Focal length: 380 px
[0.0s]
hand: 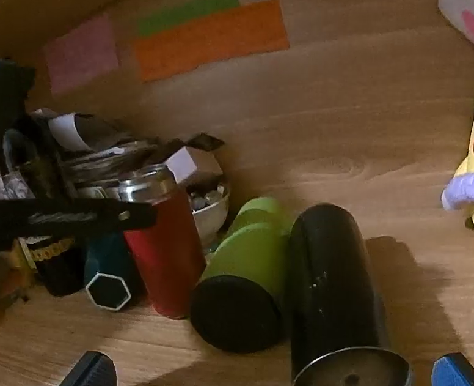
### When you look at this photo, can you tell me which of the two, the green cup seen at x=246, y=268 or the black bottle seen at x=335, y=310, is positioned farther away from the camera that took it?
the green cup

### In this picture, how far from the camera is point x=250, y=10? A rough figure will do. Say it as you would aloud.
seventeen inches

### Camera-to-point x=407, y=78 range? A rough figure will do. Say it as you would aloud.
fifteen inches

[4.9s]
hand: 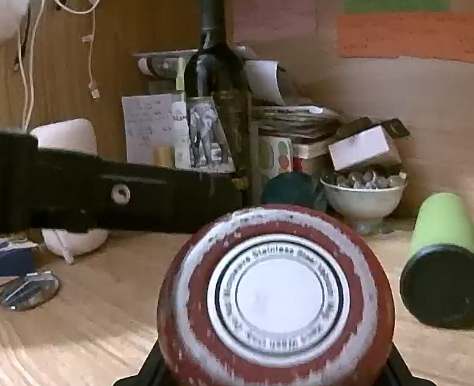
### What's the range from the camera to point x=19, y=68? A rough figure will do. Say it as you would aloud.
sixteen inches

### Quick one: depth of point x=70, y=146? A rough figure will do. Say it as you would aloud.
fifteen inches

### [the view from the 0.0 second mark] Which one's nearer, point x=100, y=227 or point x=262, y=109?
point x=100, y=227

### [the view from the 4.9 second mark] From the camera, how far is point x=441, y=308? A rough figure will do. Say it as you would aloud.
nine inches

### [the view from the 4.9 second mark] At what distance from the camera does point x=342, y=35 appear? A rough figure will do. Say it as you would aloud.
nineteen inches

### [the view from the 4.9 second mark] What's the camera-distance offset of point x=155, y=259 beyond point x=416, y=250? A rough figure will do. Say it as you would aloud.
six inches

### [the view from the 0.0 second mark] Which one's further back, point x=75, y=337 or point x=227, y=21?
point x=227, y=21

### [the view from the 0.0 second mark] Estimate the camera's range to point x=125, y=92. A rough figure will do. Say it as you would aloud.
twenty-one inches

